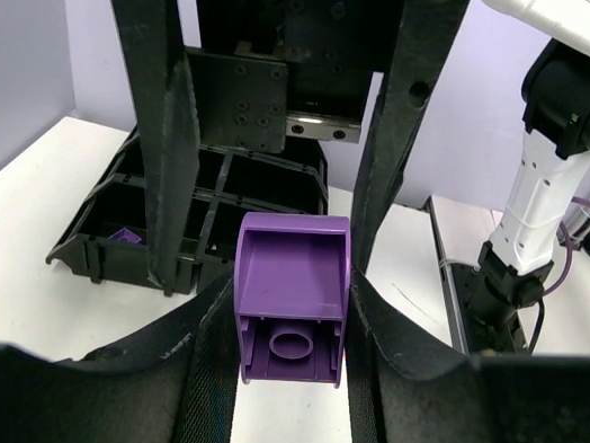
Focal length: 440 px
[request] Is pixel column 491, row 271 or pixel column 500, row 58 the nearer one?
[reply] pixel column 491, row 271
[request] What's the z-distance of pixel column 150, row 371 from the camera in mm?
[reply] 62
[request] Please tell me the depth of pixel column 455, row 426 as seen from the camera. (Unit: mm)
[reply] 39
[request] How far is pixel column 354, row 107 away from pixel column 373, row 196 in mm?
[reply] 58
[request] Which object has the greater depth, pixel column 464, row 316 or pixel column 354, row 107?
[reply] pixel column 464, row 316
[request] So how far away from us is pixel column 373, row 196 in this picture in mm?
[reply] 153
